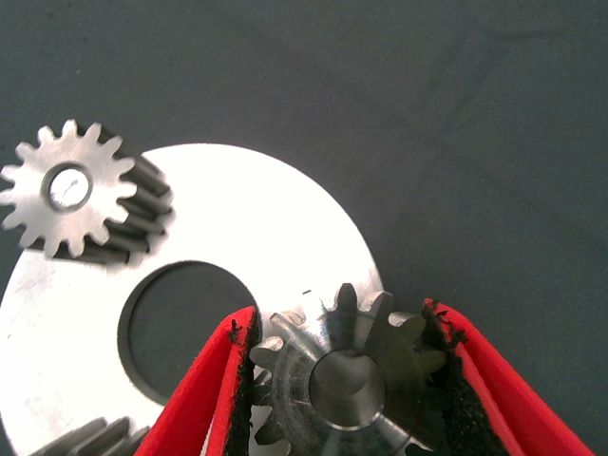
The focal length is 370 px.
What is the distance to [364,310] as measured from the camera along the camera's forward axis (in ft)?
0.269

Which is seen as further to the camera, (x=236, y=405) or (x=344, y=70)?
(x=344, y=70)

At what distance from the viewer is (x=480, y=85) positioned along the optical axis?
15.3 cm

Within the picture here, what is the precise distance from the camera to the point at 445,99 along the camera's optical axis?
0.152 m

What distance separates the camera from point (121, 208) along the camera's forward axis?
10.8 cm

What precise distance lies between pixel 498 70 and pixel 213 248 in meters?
0.138

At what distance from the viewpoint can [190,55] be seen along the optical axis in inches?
6.08

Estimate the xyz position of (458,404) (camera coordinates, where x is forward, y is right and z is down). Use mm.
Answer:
(73, 30, 37)

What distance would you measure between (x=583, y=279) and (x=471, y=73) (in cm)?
9.4

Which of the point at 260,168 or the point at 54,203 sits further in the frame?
the point at 260,168

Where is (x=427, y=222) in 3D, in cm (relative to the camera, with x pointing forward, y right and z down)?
(14.2, 4.6, 0.0)

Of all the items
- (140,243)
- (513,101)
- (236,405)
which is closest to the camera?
(236,405)

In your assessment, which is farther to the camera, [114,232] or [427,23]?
[427,23]

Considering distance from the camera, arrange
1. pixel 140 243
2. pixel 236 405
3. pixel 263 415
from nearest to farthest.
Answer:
pixel 236 405 < pixel 263 415 < pixel 140 243

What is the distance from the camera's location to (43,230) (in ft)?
0.354

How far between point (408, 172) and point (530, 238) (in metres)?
0.054

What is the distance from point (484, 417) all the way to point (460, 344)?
1.6cm

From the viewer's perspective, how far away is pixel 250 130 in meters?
0.147

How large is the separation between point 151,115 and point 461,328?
0.138 m

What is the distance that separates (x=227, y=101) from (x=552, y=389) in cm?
16.6

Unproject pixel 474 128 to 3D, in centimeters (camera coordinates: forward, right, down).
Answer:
(15.0, 6.8, -3.9)

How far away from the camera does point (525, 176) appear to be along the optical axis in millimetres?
146

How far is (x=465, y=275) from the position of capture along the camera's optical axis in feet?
0.454
